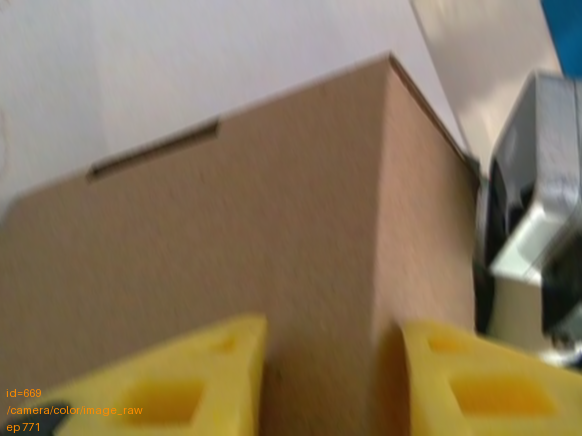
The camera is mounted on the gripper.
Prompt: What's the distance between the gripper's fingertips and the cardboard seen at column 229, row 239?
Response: Approximately 0.04 meters.

